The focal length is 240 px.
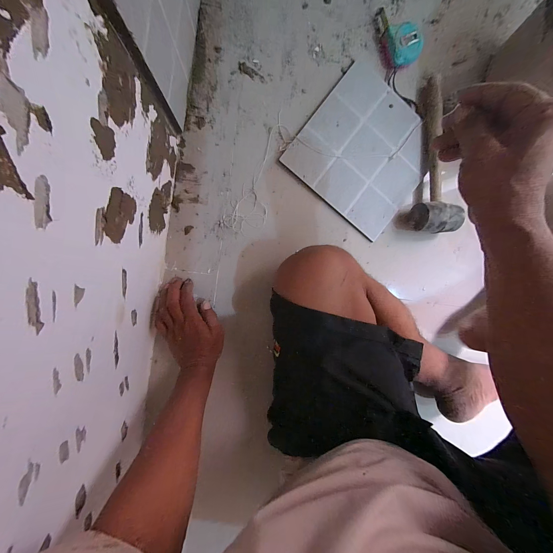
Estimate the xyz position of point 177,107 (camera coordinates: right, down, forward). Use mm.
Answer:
(-165, -282, 407)

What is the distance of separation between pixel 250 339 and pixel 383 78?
582 millimetres

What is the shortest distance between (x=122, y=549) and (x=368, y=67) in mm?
767

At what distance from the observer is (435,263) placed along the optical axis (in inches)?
20.99

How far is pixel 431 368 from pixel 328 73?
0.60m

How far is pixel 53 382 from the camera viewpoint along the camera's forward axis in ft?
0.77

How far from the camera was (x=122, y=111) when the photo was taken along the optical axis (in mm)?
281

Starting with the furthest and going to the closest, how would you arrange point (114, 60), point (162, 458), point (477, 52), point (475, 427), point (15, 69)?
point (475, 427) → point (477, 52) → point (162, 458) → point (114, 60) → point (15, 69)

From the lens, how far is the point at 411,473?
0.934 ft

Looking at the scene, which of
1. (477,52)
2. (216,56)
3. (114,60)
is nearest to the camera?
(114,60)

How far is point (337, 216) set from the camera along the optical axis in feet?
1.62

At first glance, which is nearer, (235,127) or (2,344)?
(2,344)

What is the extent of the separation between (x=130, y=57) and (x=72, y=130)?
13.9cm

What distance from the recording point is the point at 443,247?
1.724 ft

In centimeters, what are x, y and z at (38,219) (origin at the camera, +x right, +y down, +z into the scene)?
(-19.0, -4.5, 19.5)

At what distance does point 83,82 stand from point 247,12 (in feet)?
1.31

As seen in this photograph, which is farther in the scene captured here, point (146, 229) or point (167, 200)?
point (167, 200)

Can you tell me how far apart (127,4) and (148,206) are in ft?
0.72

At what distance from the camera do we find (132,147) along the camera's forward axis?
1.027 feet

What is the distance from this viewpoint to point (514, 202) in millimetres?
222

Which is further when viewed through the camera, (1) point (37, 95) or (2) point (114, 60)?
(2) point (114, 60)

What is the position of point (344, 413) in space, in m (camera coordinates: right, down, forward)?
(0.103, 0.206, 0.367)

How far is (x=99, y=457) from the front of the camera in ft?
1.12
